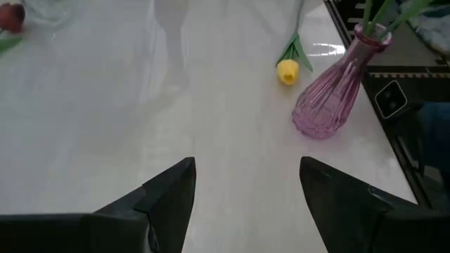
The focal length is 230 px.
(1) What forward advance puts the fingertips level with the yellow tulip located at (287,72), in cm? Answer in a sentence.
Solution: Only counting the approach direction, the yellow tulip located at (287,72) is forward of the fingertip plane by 25.3 centimeters.
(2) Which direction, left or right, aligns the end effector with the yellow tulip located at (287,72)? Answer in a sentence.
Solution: In this image, the yellow tulip located at (287,72) sits on the gripper's right.
